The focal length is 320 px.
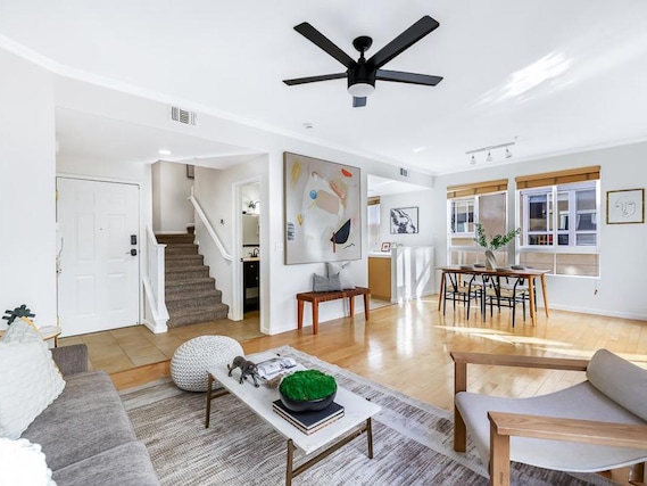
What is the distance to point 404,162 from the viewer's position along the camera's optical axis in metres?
5.90

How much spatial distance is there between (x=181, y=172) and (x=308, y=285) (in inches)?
176

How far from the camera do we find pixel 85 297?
4031 mm

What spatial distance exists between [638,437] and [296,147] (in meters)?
3.98

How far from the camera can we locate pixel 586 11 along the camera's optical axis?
199cm

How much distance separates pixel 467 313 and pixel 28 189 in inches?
203

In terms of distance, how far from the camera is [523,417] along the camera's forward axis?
1.20m

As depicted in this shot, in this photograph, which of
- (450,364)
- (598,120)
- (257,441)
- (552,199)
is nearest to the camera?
(257,441)

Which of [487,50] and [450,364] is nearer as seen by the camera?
[487,50]

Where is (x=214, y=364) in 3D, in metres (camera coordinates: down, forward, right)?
(0.92, 2.43, -0.83)

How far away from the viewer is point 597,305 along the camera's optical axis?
16.3 ft

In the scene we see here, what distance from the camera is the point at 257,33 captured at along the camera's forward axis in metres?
2.16

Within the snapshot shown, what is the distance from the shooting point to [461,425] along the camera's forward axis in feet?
5.82

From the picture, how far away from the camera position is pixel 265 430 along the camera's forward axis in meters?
1.98

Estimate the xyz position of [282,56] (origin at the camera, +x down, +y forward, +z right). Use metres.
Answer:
(-1.41, 2.43, -0.31)

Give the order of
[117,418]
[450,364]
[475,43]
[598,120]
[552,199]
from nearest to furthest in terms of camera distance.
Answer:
1. [117,418]
2. [475,43]
3. [450,364]
4. [598,120]
5. [552,199]

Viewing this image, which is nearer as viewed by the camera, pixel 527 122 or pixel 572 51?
pixel 572 51

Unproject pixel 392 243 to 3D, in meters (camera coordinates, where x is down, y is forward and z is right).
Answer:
(0.00, 7.48, 1.60)

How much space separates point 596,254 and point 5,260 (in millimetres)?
6953

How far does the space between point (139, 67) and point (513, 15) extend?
2715mm

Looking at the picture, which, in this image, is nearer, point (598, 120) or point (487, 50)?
point (487, 50)

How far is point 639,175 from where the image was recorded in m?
4.59

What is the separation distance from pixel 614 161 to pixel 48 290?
696cm
